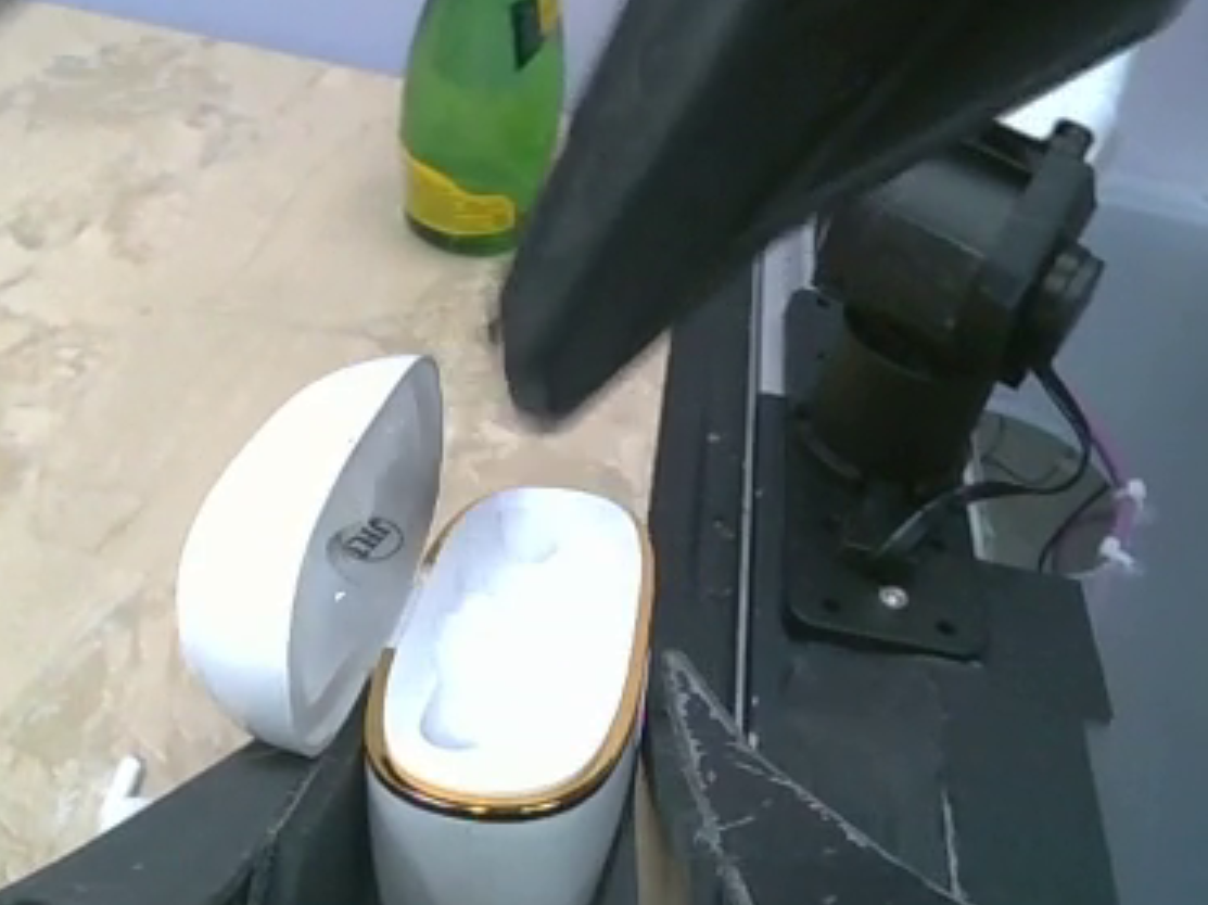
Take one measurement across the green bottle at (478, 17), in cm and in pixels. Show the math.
Real size ~ 5.6 cm
Edges: (421, 17), (558, 17)
Size in pixels = 558 - 421 = 137 px
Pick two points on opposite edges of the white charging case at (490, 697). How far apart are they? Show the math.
Real size ~ 4.9 cm
Edges: (281, 409), (607, 857)
Size in pixels = sqrt((607 - 281)**2 + (857 - 409)**2) = 554 px
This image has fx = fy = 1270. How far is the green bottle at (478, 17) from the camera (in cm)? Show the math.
Depth = focal length * real size / size in pixels = 1270 * 5.6 / 137 = 51.9 cm
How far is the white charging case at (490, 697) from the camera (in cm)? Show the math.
Depth = focal length * real size / size in pixels = 1270 * 4.9 / 554 = 11.2 cm
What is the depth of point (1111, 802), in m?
0.398
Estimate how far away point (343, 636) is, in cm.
10.8
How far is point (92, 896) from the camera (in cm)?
7.7
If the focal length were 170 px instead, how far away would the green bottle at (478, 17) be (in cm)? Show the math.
Depth = focal length * real size / size in pixels = 170 * 5.6 / 137 = 6.9 cm
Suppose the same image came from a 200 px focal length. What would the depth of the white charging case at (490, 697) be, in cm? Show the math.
Depth = focal length * real size / size in pixels = 200 * 4.9 / 554 = 1.8 cm
